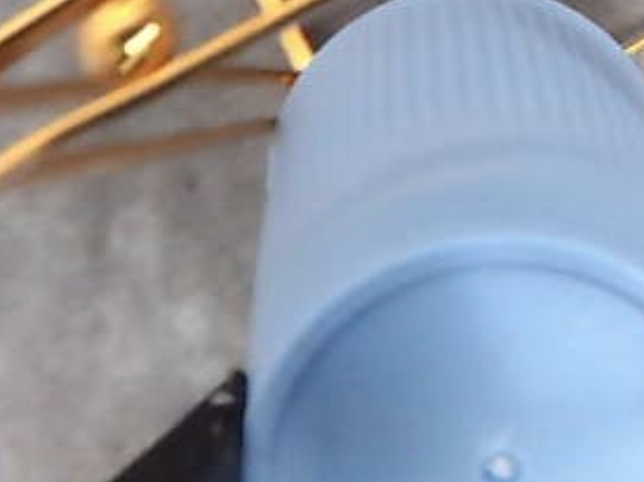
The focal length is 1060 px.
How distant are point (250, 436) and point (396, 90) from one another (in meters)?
0.052

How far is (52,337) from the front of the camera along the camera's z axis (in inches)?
12.59

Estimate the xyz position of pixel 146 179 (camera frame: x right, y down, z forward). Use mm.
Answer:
(-47, -17, 305)

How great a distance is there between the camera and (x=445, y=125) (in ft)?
0.435

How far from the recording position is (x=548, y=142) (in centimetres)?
12.9

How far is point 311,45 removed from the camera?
11.20 inches

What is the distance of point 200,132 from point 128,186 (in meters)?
0.028

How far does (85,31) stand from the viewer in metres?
0.115

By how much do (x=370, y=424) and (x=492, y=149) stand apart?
0.035 meters

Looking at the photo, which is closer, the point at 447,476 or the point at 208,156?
the point at 447,476

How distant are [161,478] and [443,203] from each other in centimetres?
4.1

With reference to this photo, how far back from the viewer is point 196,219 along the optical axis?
304 mm

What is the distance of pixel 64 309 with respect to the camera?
0.317 metres

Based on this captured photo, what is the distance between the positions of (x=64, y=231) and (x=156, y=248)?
26 mm

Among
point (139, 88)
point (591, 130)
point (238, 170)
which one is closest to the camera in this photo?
point (139, 88)

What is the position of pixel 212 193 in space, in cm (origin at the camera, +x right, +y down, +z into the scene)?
(-2.9, -1.3, 30.1)

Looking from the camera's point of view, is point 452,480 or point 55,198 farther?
point 55,198

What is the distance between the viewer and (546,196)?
0.391 feet

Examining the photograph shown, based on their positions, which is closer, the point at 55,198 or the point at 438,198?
the point at 438,198

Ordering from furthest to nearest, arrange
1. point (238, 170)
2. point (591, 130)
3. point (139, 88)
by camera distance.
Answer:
point (238, 170)
point (591, 130)
point (139, 88)

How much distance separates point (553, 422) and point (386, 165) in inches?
1.43

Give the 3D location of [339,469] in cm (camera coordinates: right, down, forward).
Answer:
(0.2, 2.5, 12.2)

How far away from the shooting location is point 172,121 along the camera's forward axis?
30.0 cm
